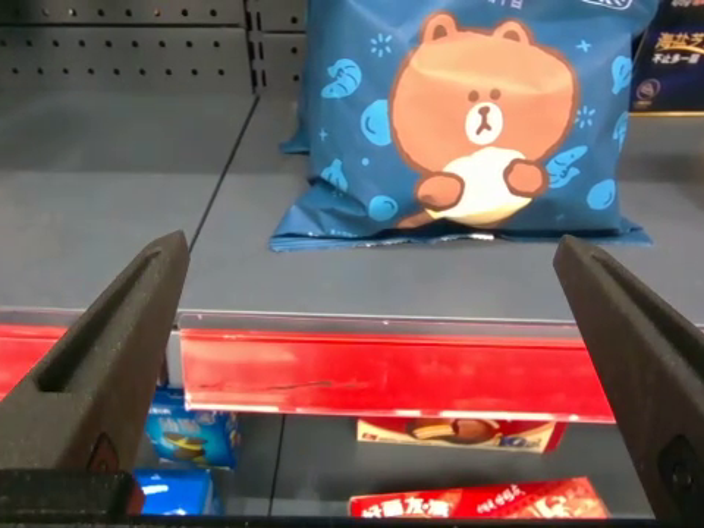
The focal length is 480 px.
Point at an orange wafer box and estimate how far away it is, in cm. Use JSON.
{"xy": [563, 499], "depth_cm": 47.7}
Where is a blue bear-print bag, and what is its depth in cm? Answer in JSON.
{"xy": [465, 94], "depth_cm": 26.1}
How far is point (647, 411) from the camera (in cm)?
8.7
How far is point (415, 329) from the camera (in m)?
0.232
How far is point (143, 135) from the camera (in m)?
0.392
